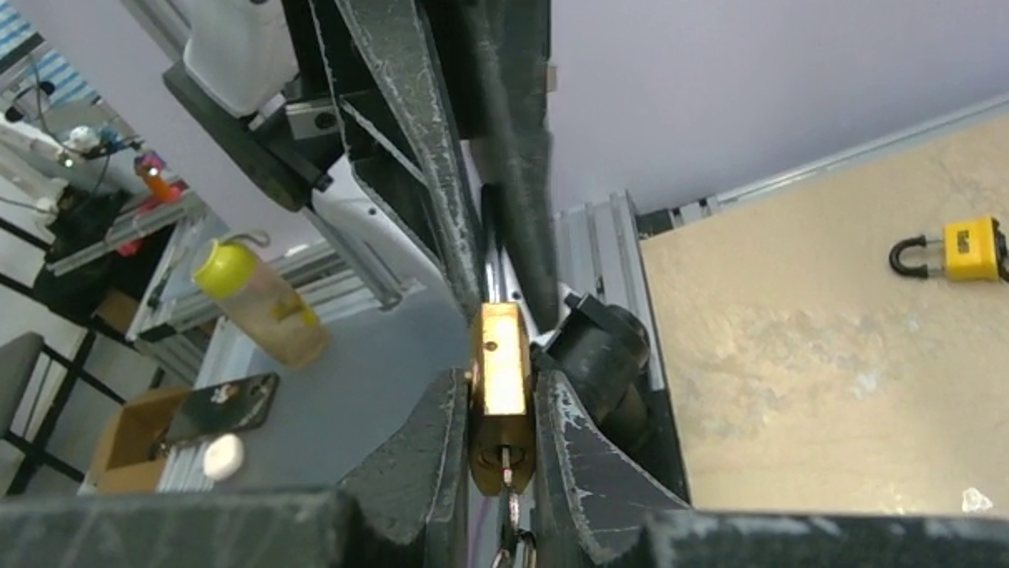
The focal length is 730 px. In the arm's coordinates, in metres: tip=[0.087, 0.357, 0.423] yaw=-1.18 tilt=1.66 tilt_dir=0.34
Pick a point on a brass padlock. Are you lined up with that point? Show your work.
Brass padlock: at (497, 357)
Spot straight below the gripper: (506, 392)
Error right in the picture ≈ 0.006 m
Error up in the picture ≈ -0.008 m (measured parallel to the ground, though from here the point appears above the landing spot)
Picture right, in the arm's axes = (cos(yaw), sin(yaw)) = (cos(-1.18), sin(-1.18)) = (0.381, -0.925)
Picture up, in the arm's axes = (-sin(yaw), cos(yaw)) = (0.925, 0.381)
Move = error right × picture right + error up × picture up = 0.006 × (0.381, -0.925) + (-0.008) × (0.925, 0.381) = (-0.005, -0.009) m
Target = tip + move = (0.087, 0.357) + (-0.005, -0.009) = (0.082, 0.348) m
Length of the move = √((-0.005)² + (-0.009)²) = 0.010 m
Lined up (within 0.02 m)? 0.010 < 0.02, so yes
